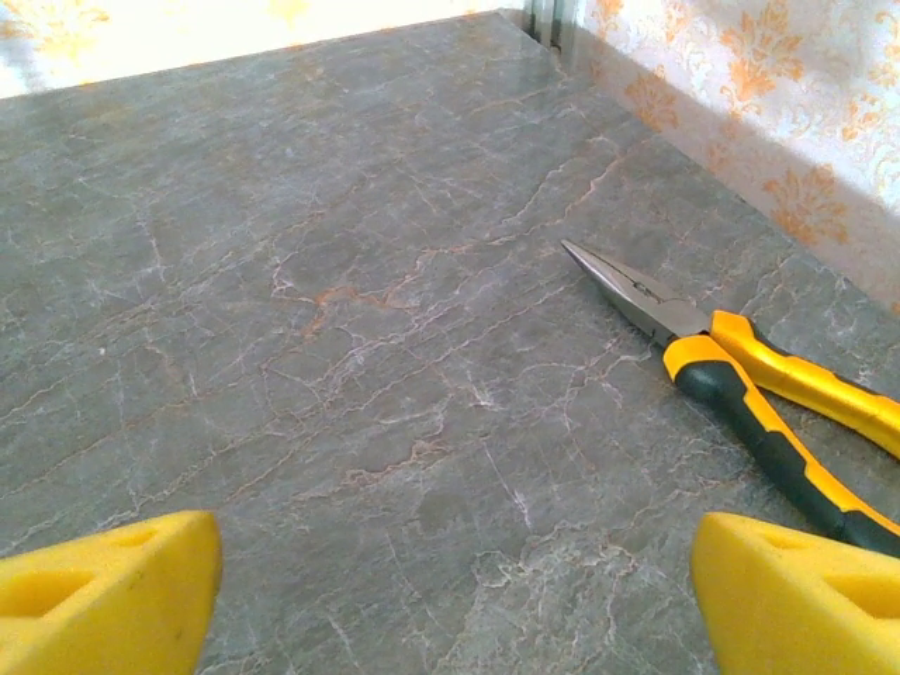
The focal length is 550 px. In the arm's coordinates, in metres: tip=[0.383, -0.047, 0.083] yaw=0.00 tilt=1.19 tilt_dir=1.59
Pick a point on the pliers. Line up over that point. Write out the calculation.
Pliers: at (720, 371)
Where the gripper would land: (469, 642)
Offset right in the image ≈ 0.086 m
Offset up in the image ≈ 0.076 m
Image right, in the arm's axes = (cos(yaw), sin(yaw)) = (cos(0.00), sin(0.00)) = (1.000, 0.000)
Image up, in the arm's axes = (-sin(yaw), cos(yaw)) = (0.000, 1.000)
Move = offset right × image right + offset up × image up = 0.086 × (1.000, 0.000) + 0.076 × (0.000, 1.000) = (0.086, 0.076) m
Goal = tip + move = (0.383, -0.047) + (0.086, 0.076) = (0.469, 0.029) m
Length of the move = √(0.086² + 0.076²) = 0.115 m
Lined up to begin with (within 0.02 m)? 0.115 ≥ 0.02, so no
